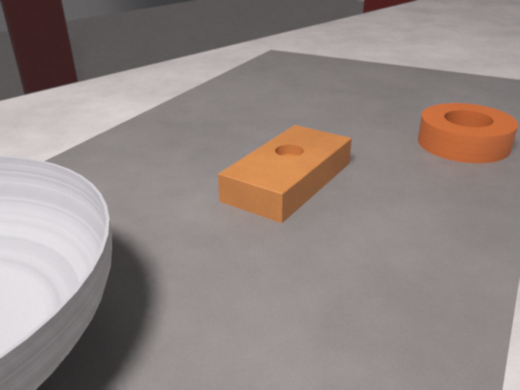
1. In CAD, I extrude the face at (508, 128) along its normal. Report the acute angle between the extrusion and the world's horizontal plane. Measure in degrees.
about 90°
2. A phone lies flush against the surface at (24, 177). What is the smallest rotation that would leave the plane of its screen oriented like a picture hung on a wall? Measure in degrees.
about 8°
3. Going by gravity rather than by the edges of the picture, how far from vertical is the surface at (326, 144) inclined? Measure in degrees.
about 90°
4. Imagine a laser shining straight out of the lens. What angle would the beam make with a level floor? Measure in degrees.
about 30°
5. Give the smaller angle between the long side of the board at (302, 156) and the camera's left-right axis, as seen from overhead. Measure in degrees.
about 56°
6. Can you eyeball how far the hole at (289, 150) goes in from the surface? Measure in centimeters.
about 0.7 cm
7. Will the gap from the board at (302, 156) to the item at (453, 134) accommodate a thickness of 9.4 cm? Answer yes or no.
no
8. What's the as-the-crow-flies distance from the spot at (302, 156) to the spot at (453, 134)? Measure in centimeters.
about 10.5 cm
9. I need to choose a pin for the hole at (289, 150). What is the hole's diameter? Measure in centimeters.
about 1.8 cm
